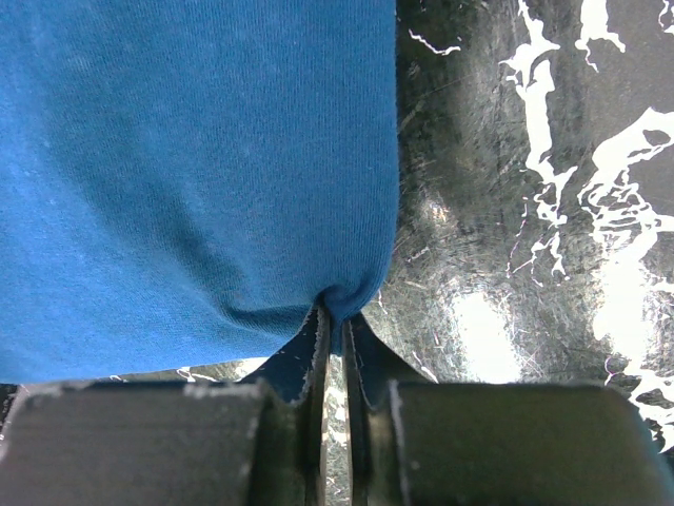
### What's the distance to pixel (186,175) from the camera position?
0.114 m

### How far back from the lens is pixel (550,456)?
0.030 m

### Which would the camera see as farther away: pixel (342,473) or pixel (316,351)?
pixel (342,473)

